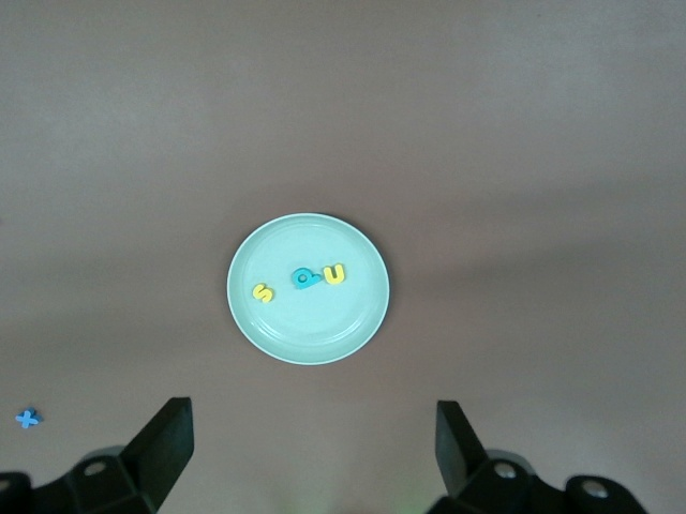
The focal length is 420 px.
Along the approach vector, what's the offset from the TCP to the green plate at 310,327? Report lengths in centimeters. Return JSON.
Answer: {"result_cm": 37.3}
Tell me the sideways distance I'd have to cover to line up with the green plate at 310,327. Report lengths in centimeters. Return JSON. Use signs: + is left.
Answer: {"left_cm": 3.2}
